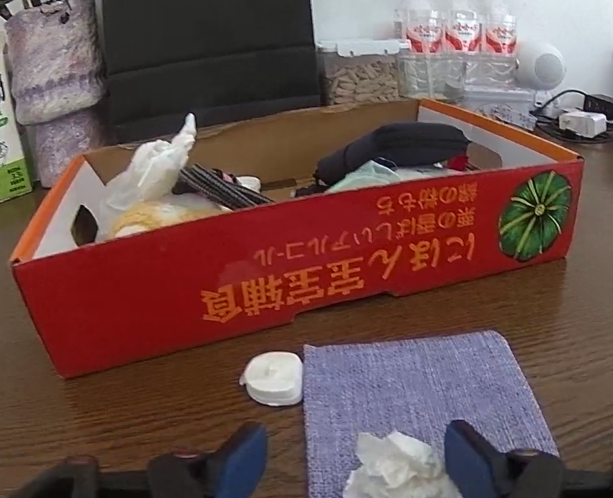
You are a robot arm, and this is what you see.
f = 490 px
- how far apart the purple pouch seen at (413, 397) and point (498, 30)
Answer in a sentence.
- The Euclidean distance from the purple pouch seen at (413, 397) to point (498, 30) measures 0.620m.
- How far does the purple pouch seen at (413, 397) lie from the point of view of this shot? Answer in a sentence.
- The purple pouch seen at (413, 397) has a depth from the camera of 0.196m.
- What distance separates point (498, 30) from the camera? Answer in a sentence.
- The z-distance from the camera to point (498, 30) is 0.624m.
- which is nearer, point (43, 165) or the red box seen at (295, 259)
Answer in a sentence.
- Measured from the camera, the closer of point (43, 165) and the red box seen at (295, 259) is the red box seen at (295, 259).
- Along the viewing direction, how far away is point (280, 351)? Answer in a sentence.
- Seen from the camera, point (280, 351) lies at a depth of 0.240m.
